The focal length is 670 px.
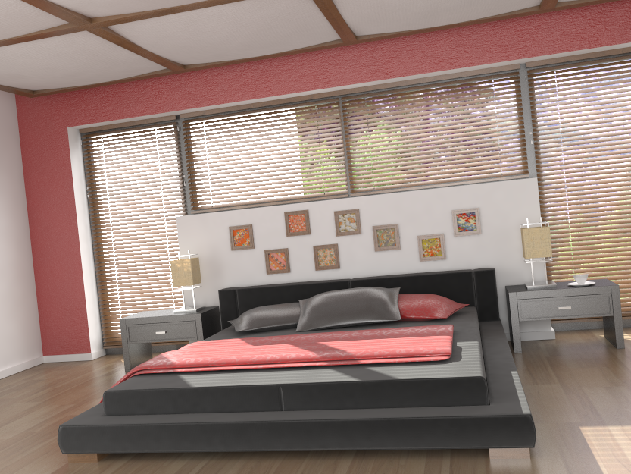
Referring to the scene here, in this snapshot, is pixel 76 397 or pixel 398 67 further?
pixel 398 67

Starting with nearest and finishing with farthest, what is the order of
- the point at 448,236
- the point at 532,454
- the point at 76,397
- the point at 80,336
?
1. the point at 532,454
2. the point at 76,397
3. the point at 448,236
4. the point at 80,336

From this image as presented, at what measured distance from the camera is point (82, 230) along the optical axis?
603cm

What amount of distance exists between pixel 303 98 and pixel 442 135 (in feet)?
3.91

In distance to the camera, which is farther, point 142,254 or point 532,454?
point 142,254

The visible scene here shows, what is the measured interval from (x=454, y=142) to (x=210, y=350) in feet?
8.98

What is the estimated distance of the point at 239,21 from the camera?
13.8ft

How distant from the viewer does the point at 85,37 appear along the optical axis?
4.30 meters

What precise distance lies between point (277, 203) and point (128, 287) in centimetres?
162

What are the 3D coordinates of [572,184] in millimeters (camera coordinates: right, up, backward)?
(1974, 402, -5243)

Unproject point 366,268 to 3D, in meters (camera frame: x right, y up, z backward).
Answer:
(0.40, -0.25, -5.32)

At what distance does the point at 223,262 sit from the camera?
220 inches

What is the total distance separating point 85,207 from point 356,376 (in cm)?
388

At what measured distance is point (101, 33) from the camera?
421 cm

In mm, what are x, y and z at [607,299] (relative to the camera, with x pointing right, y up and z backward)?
(1941, -414, -4551)

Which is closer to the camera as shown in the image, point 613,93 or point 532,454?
point 532,454

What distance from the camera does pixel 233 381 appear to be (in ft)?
10.7

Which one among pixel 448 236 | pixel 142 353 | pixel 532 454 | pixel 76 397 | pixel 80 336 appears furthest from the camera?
pixel 80 336

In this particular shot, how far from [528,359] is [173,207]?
127 inches

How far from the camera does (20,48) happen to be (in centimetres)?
431

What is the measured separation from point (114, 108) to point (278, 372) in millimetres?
3446

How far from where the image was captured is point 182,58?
505 centimetres

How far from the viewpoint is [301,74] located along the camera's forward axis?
5.47 meters
